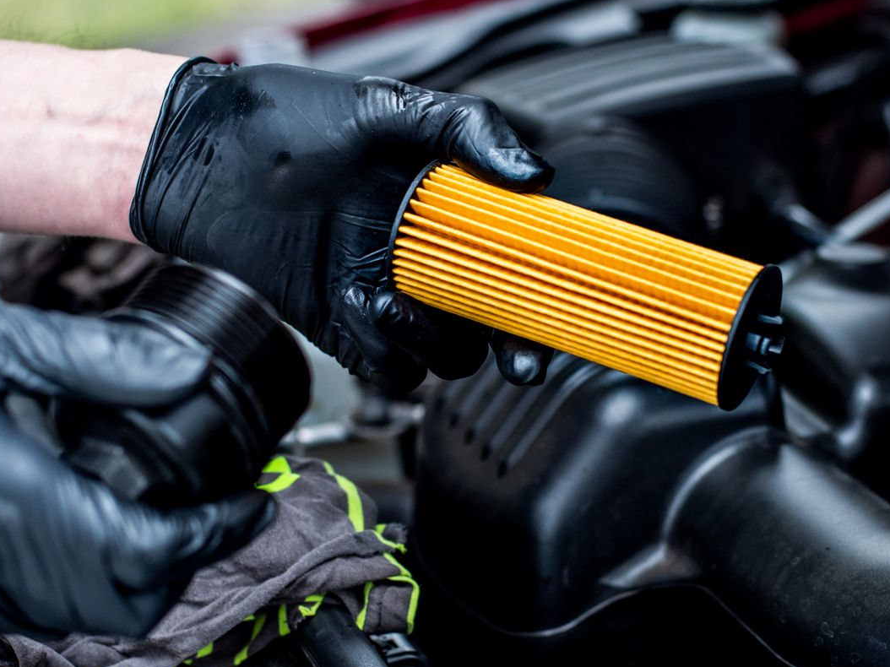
Check the length of the yellow pleated filter element. A rough figure will do. Reply in plain English.

About 14 cm.

Which has the lower depth value, the black oil filter housing cap or the black nitrile glove near (x=324, y=204)? Reply in plain English.

The black oil filter housing cap is in front.

need width of the black oil filter housing cap
A rough figure will do. Reply in plain English.

I'd say 8 cm.

Teleop here, how wide is the black nitrile glove near (x=324, y=204) so I can set the jaws? A rough figure will do. Reply in plain English.

Looks like 10 cm.

